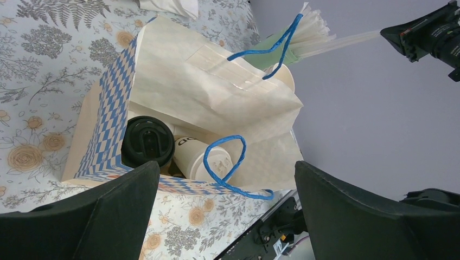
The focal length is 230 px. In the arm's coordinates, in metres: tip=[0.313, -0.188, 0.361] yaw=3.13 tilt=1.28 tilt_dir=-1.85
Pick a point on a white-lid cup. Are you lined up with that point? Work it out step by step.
White-lid cup: at (190, 148)
Where the gripper would land if it went straight down: (90, 188)
Gap right in the image ≈ 0.131 m
Gap up in the image ≈ 0.075 m
Image right, in the arm's axes = (cos(yaw), sin(yaw)) = (cos(3.13), sin(3.13)) = (-1.000, 0.012)
Image up, in the arm's axes = (-sin(yaw), cos(yaw)) = (-0.012, -1.000)
Move = gap right × image right + gap up × image up = 0.131 × (-1.000, 0.012) + 0.075 × (-0.012, -1.000) = (-0.132, -0.073) m
Goal = tip + move = (0.313, -0.188) + (-0.132, -0.073) = (0.181, -0.261) m
Length of the move = √((-0.132)² + (-0.073)²) = 0.151 m
Lined up (within 0.02 m)? 0.151 ≥ 0.02, so no
